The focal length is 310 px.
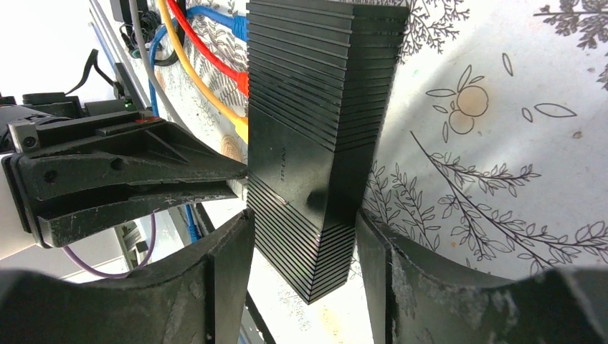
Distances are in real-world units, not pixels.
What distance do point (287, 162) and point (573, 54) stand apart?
106 mm

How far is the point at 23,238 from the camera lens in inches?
7.33

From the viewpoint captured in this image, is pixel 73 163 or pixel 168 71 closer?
pixel 73 163

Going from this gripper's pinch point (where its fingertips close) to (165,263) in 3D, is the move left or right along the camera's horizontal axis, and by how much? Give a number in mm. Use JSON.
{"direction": "left", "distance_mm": 37}

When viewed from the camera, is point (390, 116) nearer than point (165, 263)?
No

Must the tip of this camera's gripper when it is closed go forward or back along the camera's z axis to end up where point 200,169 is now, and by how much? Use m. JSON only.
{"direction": "forward", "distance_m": 0.060}

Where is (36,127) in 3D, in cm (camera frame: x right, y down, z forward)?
(-16.1, -2.8, 18.2)

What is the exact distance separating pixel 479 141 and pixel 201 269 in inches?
3.66

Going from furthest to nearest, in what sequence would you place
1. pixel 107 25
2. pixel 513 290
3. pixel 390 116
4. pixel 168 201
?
pixel 107 25, pixel 168 201, pixel 390 116, pixel 513 290

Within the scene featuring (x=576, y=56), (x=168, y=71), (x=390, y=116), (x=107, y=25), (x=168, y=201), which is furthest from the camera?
(x=107, y=25)

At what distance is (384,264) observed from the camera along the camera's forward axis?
0.095m

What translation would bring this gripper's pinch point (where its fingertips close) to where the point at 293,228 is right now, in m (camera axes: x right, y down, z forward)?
(-0.006, 0.009, 0.008)

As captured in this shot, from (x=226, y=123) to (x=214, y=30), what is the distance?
6.8 centimetres

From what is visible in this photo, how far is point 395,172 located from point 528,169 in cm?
4.8

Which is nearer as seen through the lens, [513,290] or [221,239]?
[513,290]

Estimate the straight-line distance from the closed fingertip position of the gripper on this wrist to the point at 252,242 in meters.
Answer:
0.028

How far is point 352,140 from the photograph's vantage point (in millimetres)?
125

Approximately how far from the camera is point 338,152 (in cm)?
12.4

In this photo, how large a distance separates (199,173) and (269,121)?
0.276 feet

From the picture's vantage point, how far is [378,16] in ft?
0.339

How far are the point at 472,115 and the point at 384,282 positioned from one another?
61 mm

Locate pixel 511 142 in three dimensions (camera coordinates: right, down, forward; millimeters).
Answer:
(62, -10, 94)

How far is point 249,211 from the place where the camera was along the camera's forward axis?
14.0 cm

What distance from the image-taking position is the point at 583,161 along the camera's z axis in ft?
0.267

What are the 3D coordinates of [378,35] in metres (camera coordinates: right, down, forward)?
(0.025, -0.049, 0.107)

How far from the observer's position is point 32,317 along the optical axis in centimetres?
3.4

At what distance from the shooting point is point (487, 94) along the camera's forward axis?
95 millimetres
